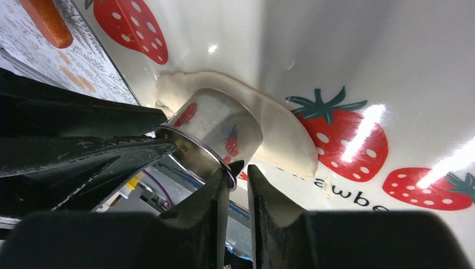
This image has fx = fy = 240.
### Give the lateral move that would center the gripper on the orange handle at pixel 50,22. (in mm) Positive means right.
-144

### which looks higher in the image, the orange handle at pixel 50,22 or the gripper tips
The orange handle at pixel 50,22.

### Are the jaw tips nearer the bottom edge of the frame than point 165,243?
No.

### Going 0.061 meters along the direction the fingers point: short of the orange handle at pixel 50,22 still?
Yes.

